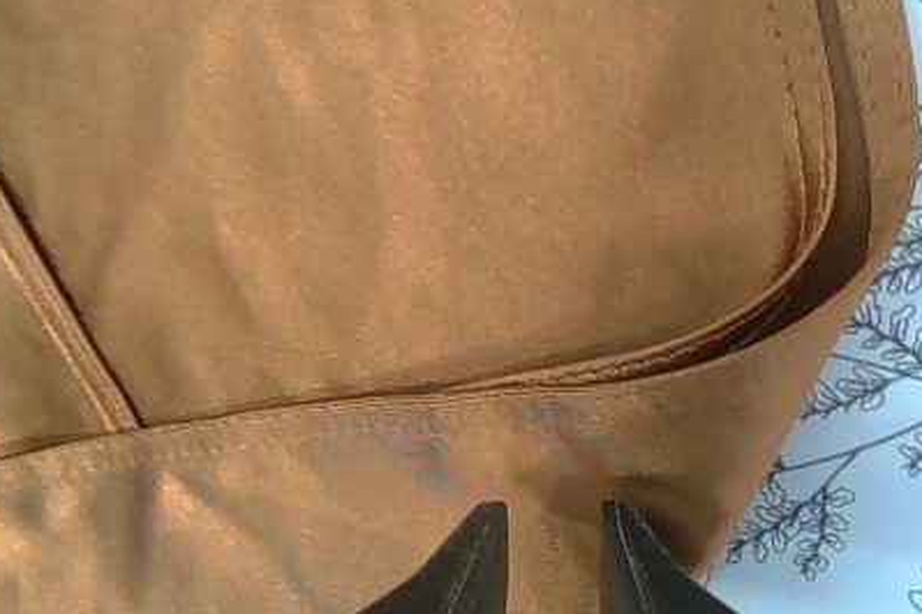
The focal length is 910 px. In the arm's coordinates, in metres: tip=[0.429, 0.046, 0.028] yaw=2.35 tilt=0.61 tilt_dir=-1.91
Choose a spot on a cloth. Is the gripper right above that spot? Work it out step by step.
Cloth: at (299, 201)
Spot straight below the gripper: (564, 505)
Error right in the picture ≈ -0.050 m
Error up in the picture ≈ 0.049 m
Picture right, in the arm's axes = (cos(yaw), sin(yaw)) = (cos(2.35), sin(2.35)) = (-0.703, 0.711)
Picture up, in the arm's axes = (-sin(yaw), cos(yaw)) = (-0.711, -0.703)
Move = error right × picture right + error up × picture up = -0.050 × (-0.703, 0.711) + 0.049 × (-0.711, -0.703) = (0.000, -0.070) m
Target = tip + move = (0.429, 0.046) + (0.000, -0.070) = (0.429, -0.024) m
Distance to move = √(0.000² + (-0.070)²) = 0.070 m
Lined up (within 0.02 m)? 0.070 ≥ 0.02, so no
